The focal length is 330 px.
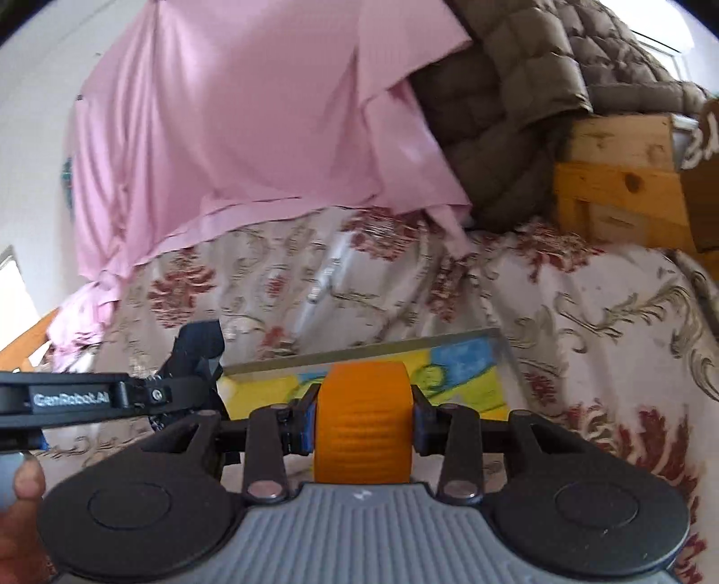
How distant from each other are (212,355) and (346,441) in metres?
0.125

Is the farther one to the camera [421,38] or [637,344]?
[421,38]

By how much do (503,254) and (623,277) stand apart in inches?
8.82

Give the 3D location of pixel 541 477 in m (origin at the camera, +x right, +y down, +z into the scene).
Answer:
(0.036, 0.034, 0.055)

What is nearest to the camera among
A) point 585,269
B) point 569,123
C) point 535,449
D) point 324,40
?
point 535,449

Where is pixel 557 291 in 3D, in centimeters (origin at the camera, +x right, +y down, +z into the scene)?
(18.6, -2.0, 28.3)

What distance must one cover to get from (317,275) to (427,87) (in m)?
0.400

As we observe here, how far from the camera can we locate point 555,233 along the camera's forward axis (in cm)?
36.9

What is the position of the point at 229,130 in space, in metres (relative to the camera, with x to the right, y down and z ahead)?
(-0.350, -0.474, 0.730)

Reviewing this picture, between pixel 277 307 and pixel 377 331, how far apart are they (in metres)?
0.148

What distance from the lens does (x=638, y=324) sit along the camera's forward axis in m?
0.214

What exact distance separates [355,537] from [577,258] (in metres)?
0.359

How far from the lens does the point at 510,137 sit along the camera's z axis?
0.432m

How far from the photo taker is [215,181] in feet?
2.424

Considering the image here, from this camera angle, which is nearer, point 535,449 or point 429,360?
point 535,449

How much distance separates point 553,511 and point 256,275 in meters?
0.506

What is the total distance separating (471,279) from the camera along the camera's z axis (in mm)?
466

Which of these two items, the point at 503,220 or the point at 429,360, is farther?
the point at 503,220

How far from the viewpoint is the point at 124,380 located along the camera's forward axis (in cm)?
14.2

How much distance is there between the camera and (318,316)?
43.3 cm

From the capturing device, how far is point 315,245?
0.495m

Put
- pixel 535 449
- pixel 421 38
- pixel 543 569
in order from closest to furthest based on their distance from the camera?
pixel 543 569 → pixel 535 449 → pixel 421 38

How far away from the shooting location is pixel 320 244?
0.492 meters
